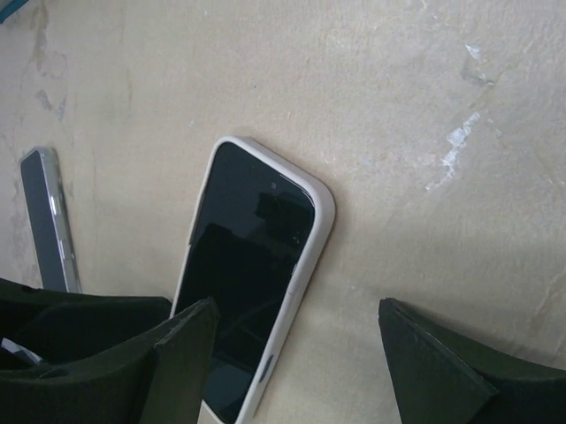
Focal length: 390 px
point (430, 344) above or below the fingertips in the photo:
below
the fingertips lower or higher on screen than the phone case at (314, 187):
lower
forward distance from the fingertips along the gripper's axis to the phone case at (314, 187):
4 cm
